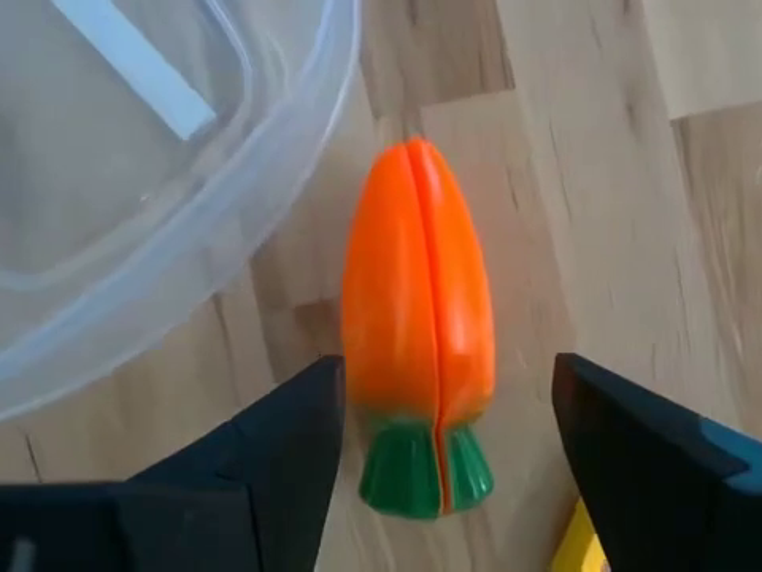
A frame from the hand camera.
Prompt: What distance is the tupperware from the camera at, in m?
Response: Roughly 0.146 metres from the viewpoint.

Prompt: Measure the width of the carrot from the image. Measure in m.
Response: About 0.036 metres, judging by the image.

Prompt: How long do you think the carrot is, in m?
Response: 0.089 metres or so.

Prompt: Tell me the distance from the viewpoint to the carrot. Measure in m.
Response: It's about 0.113 metres away.

